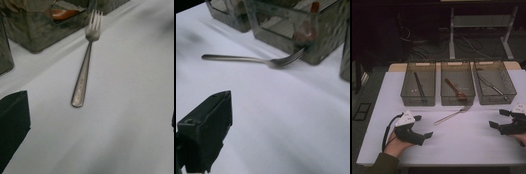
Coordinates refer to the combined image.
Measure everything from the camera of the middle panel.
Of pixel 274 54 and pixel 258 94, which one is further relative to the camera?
pixel 274 54

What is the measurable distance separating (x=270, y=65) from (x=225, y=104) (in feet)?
0.542

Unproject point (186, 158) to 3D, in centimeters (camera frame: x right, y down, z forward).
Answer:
(-3.0, 2.8, 6.6)

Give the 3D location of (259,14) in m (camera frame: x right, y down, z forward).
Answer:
(-0.006, -0.117, 0.255)

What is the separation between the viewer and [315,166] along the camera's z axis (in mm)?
135

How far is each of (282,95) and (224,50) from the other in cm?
16.4

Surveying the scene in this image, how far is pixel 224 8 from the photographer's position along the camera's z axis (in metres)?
0.343

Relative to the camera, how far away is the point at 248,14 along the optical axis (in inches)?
10.82

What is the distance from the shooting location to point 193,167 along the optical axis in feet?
0.216

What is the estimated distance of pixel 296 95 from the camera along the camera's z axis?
0.635 ft

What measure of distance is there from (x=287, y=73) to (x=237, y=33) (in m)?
0.173

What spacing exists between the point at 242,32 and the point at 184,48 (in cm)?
12.6

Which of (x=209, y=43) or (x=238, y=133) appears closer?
(x=238, y=133)

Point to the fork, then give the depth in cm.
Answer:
(249, 59), 26.2 cm

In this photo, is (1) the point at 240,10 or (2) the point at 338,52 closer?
(2) the point at 338,52

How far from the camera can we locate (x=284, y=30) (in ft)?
0.997

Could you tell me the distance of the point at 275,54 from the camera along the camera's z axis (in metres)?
0.261

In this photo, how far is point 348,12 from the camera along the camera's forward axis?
206 mm
